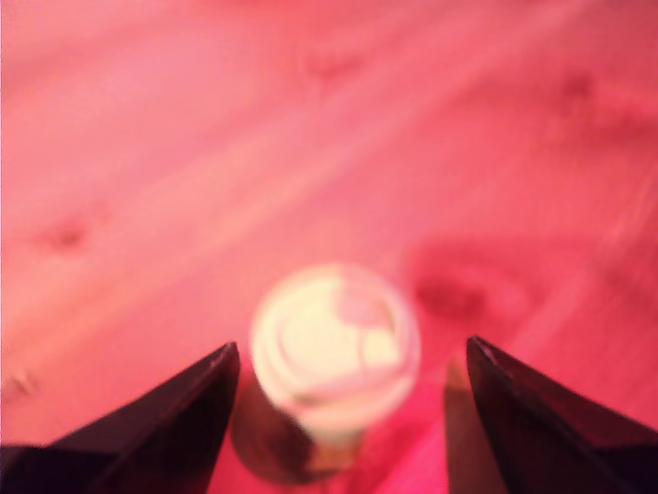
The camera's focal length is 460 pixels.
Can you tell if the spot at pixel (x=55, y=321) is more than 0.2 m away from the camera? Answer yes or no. No.
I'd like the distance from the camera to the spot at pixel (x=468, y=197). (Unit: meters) 0.177 m or so.
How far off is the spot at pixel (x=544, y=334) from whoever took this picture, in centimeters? Somewhere near 14.2 cm.
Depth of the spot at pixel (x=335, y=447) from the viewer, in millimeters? Roughly 122 mm from the viewpoint.
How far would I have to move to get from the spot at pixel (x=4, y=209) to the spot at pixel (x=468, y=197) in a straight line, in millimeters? Estimated: 173 mm.
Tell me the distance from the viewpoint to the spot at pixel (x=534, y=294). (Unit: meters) I'd say 0.151 m.
